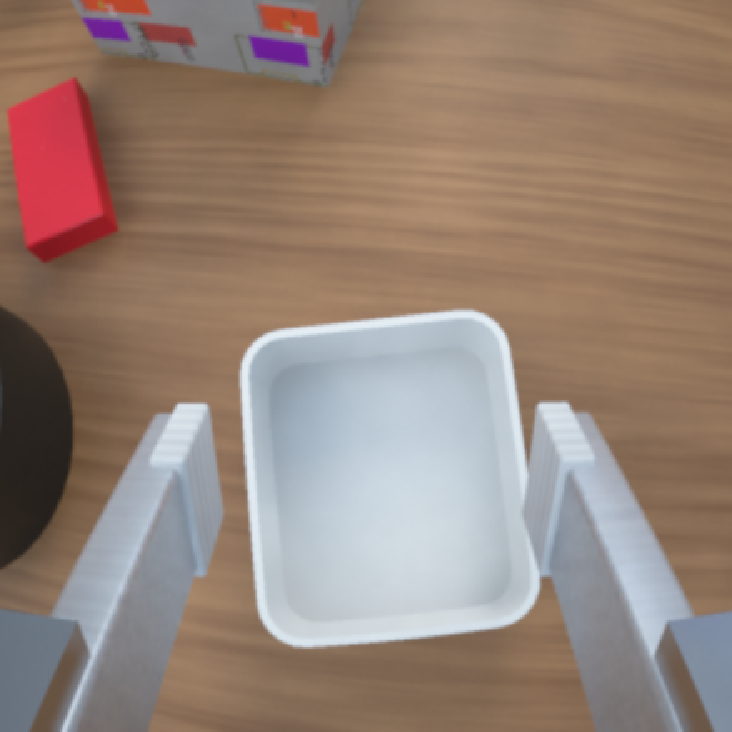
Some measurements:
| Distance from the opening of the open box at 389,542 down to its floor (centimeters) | 3 centimeters |
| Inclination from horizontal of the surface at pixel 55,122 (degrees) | 0° |
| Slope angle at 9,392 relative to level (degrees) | 89° |
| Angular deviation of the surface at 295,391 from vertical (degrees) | 90° |
